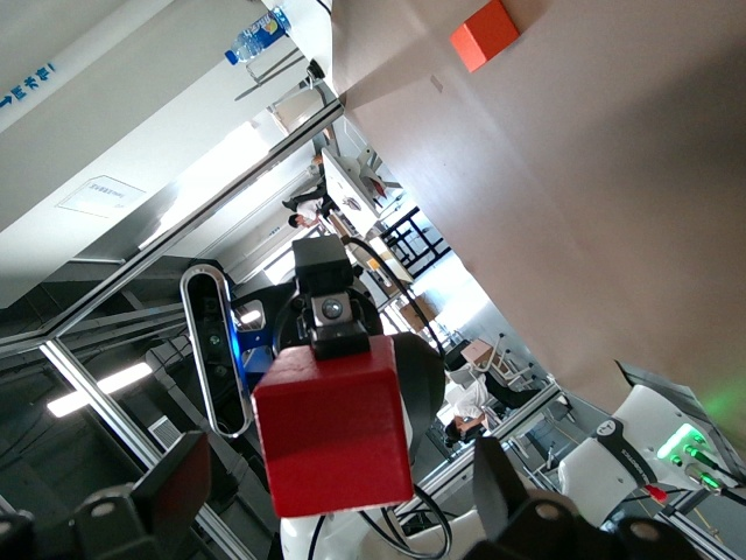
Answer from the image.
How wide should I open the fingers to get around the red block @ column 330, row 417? That'd be about 5.8 centimeters.
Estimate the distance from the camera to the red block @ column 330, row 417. Somewhere near 18.2 centimeters.
